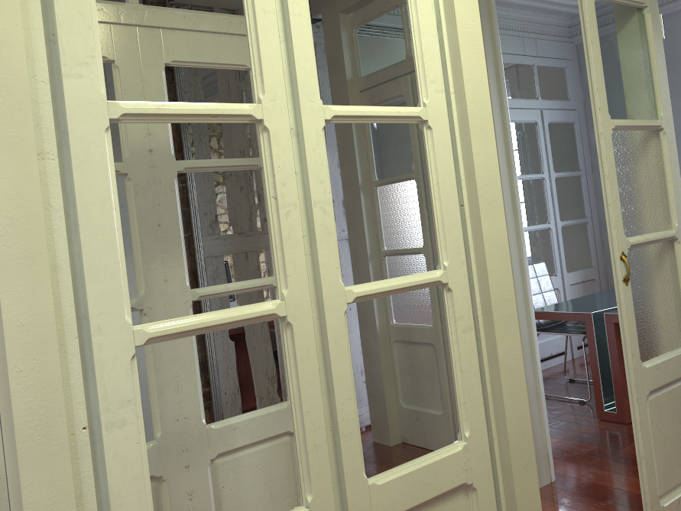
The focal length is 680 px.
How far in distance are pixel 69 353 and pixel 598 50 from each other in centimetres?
200

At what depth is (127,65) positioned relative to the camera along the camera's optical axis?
2.18 m

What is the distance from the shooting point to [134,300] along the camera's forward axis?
2181mm

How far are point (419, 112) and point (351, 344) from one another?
9.73 feet

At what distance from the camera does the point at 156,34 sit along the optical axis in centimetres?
225

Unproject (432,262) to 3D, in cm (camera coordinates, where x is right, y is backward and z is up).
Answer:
(52, -383, -4)

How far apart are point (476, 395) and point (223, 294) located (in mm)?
964

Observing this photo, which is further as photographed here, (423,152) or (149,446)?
(423,152)

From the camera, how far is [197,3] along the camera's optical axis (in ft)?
13.4

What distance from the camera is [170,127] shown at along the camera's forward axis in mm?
2274

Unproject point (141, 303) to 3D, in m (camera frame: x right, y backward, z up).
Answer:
(-0.63, -2.19, -0.15)

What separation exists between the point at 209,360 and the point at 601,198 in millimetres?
3980

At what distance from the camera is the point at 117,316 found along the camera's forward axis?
1.29m

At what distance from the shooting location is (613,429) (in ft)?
13.0

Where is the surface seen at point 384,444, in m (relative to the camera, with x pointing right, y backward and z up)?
(0.27, -4.23, -1.16)

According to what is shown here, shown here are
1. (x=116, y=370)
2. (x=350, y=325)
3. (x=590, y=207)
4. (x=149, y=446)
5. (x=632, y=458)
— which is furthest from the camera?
(x=590, y=207)

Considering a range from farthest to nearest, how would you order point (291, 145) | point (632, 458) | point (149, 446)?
1. point (632, 458)
2. point (149, 446)
3. point (291, 145)

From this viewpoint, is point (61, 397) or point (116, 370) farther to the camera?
point (116, 370)

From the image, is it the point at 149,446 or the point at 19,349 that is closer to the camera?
the point at 19,349

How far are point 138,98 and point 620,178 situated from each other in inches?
67.0

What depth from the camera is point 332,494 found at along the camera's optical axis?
156 centimetres

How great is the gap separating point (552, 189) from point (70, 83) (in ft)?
16.8

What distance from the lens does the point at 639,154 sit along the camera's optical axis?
2.50 metres
